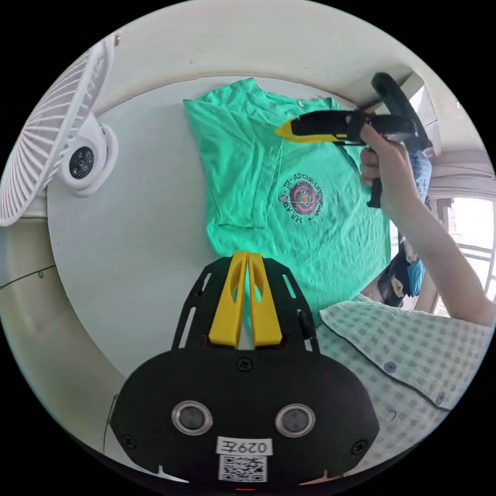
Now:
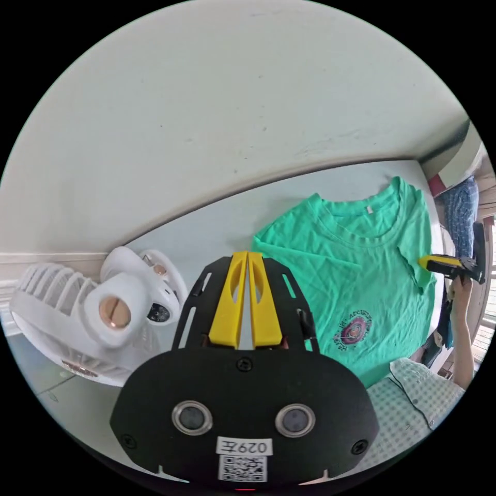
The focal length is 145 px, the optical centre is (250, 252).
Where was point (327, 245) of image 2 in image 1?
[260, 112]
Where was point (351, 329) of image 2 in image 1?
[299, 193]
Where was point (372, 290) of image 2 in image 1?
[313, 158]
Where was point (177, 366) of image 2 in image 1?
on the gripper
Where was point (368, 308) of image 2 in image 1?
[314, 177]
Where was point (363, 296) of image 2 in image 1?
[306, 161]
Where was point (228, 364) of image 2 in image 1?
on the gripper
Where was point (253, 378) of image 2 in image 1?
on the gripper
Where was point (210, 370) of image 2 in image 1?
on the gripper
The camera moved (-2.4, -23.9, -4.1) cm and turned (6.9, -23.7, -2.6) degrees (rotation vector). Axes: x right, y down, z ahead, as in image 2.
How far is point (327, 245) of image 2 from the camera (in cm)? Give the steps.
In image 1: (260, 112)
Lens distortion: too large to triangulate
Depth by eye ≈ 25.1 cm
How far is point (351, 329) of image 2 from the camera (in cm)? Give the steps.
In image 1: (299, 193)
Lens distortion: too large to triangulate
Depth by eye ≈ 24.1 cm
